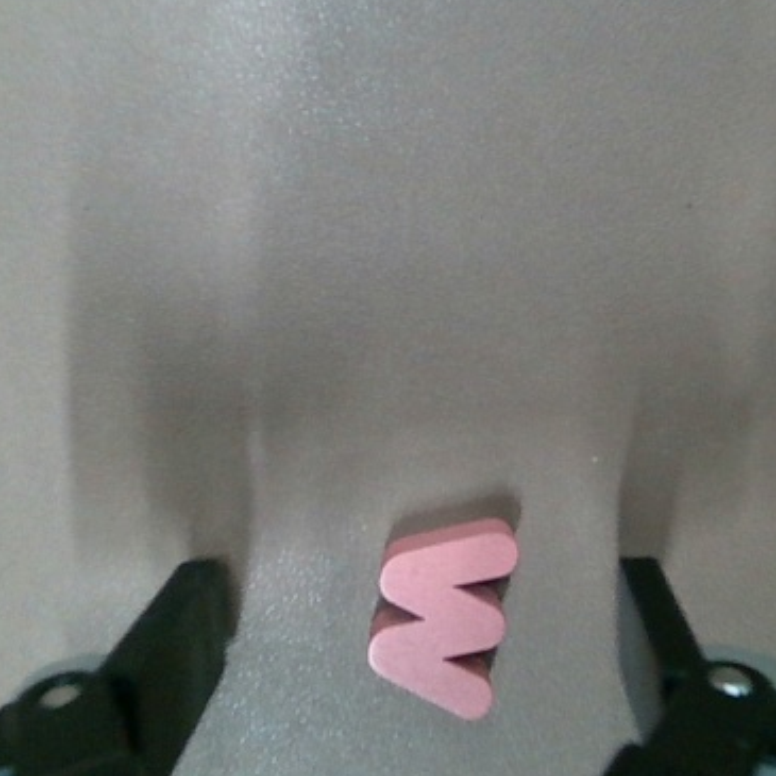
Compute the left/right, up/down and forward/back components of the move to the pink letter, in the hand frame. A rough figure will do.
3 mm right, then 11 mm up, then 17 mm back.
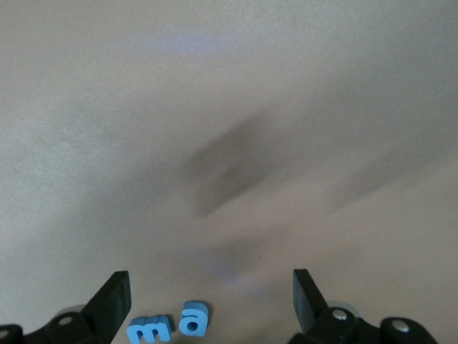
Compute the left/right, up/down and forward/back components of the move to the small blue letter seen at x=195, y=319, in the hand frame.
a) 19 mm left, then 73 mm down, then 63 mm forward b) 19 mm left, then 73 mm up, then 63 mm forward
a
